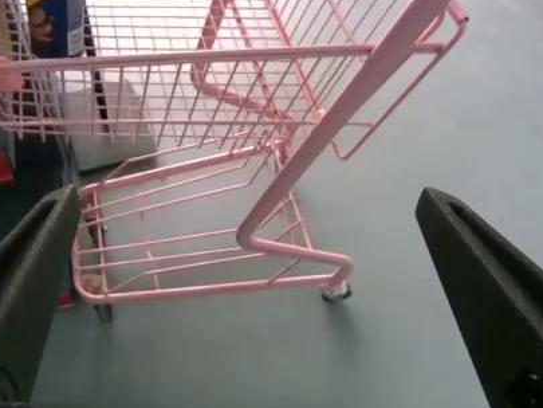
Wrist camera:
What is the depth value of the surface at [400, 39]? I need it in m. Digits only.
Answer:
0.399
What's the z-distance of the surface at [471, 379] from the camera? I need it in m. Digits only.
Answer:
1.124
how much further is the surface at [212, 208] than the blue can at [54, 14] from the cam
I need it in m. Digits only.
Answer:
0.703
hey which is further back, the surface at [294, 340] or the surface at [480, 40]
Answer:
surface at [480, 40]
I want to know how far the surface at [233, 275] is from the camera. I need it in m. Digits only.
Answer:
1.083
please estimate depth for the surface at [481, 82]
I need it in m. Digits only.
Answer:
1.678
